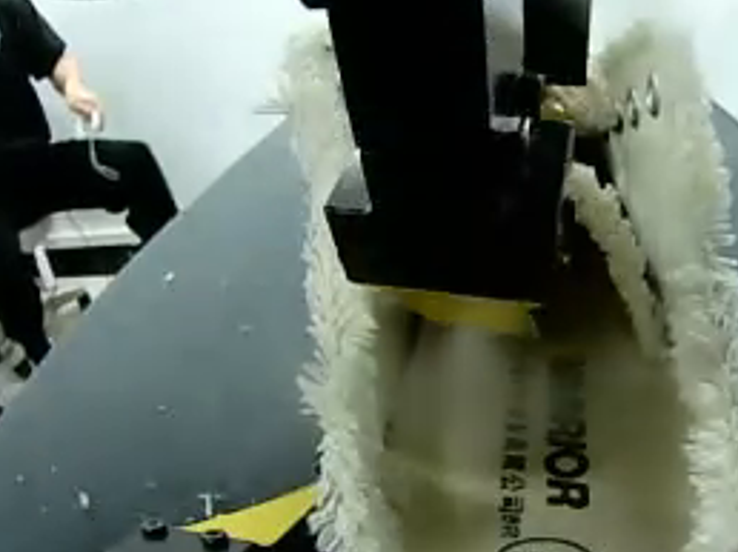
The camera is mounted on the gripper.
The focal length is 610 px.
Measured from the camera, pixel x=150, y=530 is 8 cm away.
The depth of pixel x=596, y=193 is 11 cm.
Pixel x=273, y=344 sits 20 cm from the camera.
Pixel x=364, y=433 sits 10 cm from the camera.
Of the pair pixel x=95, y=81 and pixel x=347, y=264, the one farther out is pixel x=95, y=81.
